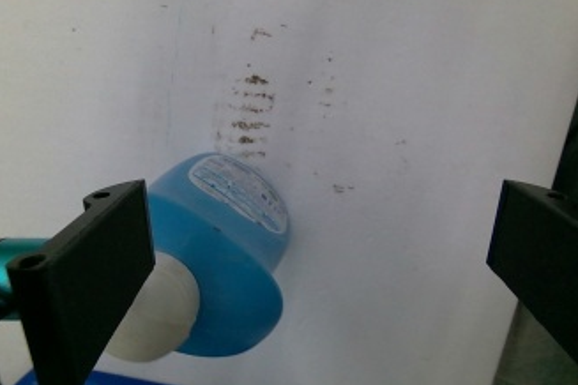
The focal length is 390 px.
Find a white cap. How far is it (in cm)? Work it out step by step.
Pixel: (152, 332)
Edges: (136, 361), (186, 268)
Span in pixels = sqrt((186 - 136)**2 + (361 - 268)**2) = 106 px
Physical span ~ 3.2 cm
Depth = focal length * physical span / span in pixels = 390 * 3.2 / 106 = 11.8 cm
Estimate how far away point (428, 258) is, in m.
0.308
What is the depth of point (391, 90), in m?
0.285
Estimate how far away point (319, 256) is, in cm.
31.0
